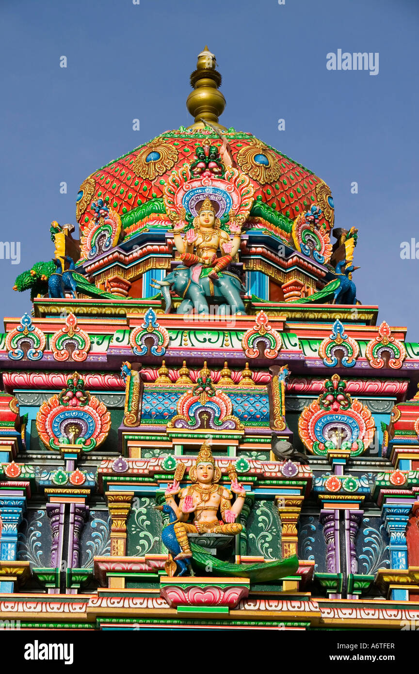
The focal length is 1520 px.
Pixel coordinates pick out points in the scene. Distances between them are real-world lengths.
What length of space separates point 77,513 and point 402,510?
555cm

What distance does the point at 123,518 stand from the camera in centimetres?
2550

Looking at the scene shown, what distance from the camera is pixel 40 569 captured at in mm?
24797

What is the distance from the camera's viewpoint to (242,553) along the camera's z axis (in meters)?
24.7

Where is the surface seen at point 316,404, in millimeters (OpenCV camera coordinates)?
(1981, 1239, 27953)

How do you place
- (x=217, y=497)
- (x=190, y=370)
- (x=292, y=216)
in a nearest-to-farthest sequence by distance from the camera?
1. (x=217, y=497)
2. (x=190, y=370)
3. (x=292, y=216)

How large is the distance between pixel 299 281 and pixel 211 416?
11.0 m

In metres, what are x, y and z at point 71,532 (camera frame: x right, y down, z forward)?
(-2.34, 3.31, 25.72)

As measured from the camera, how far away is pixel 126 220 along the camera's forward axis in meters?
39.2

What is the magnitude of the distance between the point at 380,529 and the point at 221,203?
10489mm

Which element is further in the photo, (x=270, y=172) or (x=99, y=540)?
(x=270, y=172)

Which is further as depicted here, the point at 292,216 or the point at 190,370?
the point at 292,216

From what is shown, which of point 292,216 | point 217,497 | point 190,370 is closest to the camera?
point 217,497

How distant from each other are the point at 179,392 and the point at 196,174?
8.43 m

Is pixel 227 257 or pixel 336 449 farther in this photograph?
pixel 227 257

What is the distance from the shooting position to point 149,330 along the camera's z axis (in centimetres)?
2989

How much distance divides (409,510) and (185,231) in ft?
32.1

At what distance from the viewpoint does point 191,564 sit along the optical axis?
23.4m

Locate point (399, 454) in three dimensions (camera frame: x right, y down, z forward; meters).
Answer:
(3.37, 2.08, 26.86)

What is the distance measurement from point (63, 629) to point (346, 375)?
943 centimetres

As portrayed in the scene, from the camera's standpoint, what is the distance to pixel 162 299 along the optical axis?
32.7 m

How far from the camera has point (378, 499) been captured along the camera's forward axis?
2622 centimetres

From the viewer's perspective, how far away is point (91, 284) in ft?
119
